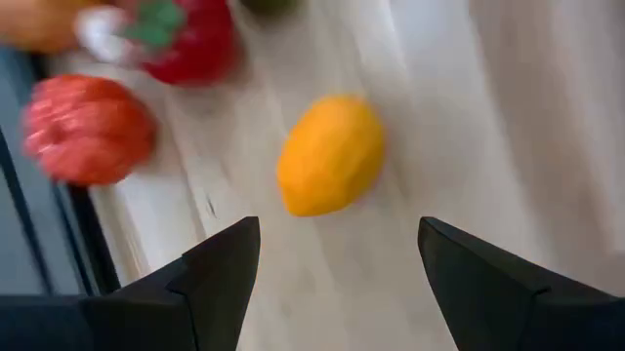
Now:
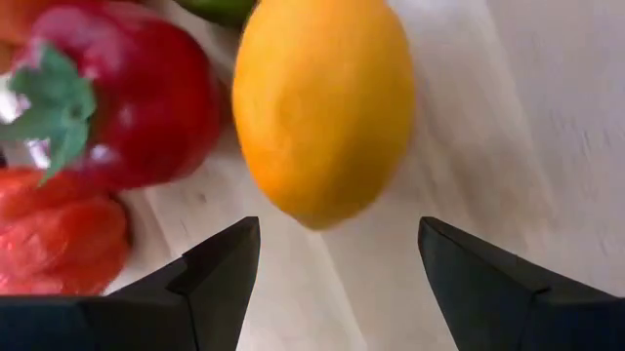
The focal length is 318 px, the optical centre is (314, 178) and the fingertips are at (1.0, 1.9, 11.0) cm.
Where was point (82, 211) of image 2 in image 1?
[130, 106]
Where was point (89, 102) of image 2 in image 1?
[177, 23]
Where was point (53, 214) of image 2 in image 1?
[114, 103]
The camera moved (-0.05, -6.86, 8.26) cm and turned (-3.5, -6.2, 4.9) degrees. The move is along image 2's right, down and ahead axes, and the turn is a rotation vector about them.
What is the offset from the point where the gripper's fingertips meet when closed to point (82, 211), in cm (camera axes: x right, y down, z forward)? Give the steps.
Match in image 1: (130, 106)
Lens distortion: small
With the camera's turn undone = (130, 106) rotated by (3.5, 6.2, -4.9) degrees = (165, 104)
Shift in y = 104 − 211 = -107 px
Pixels from centre = 104 − 178 = -74 px
Depth = (focal length × move down − pixels from centre × move ahead) ÷ shift = (318 × (-6.86) − (-74) × 8.26) ÷ (-107) = (-2181.48 − (-611.24)) ÷ (-107) = -1570.24 ÷ (-107) = 14.7 cm
Right of the camera ≈ -10.9 cm
Down from the camera ≈ 1.5 cm
From the fingertips = (right, down, depth) − fingertips = (-10.9, 1.5, 14.7) − (1.0, 1.9, 11.0) = (-11.9, -0.4, 3.7) cm
Between the fingers? no
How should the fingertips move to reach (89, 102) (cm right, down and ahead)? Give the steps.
Match in image 1: (177, 23)
Lens distortion: small
With the camera's turn undone = (177, 23) rotated by (3.5, 6.2, -4.9) degrees = (199, 16)
Shift in x = 199 − 89 = 110 px
Pixels from centre = 199 − 314 = -115 px
Depth = (focal length × move right − pixels from centre × move ahead) ÷ shift = (318 × (-0.05) − (-115) × 8.26) ÷ 110 = (-15.9 − (-949.9)) ÷ 110 = 934 ÷ 110 = 8.5 cm
Right of the camera = (x − centre x) × depth ÷ focal length = (89 − 314) × 8.5 ÷ 318 = -6.0 cm
Down from the camera = (y − centre y) × depth ÷ focal length = (102 − 178) × 8.5 ÷ 318 = -2.0 cm
From the fingertips = (right, down, depth) − fingertips = (-6.0, -2.0, 8.5) − (1.0, 1.9, 11.0) = (-7.0, -3.9, -2.5) cm
Between the fingers? no
